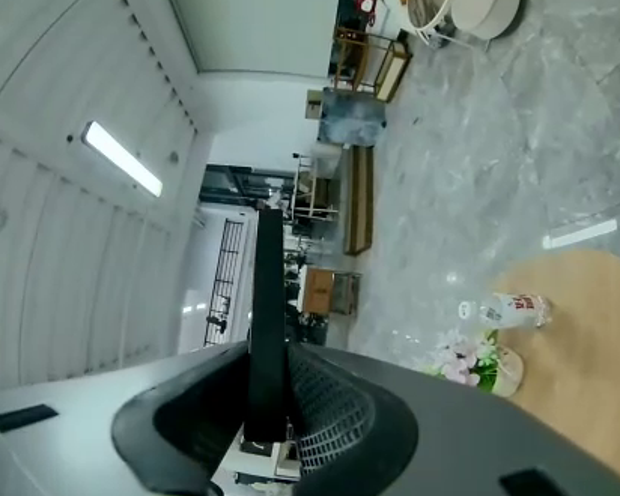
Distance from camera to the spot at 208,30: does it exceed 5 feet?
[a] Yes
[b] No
a
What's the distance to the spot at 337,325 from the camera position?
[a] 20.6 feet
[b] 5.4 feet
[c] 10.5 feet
c
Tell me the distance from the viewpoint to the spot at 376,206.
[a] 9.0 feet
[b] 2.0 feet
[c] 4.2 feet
a
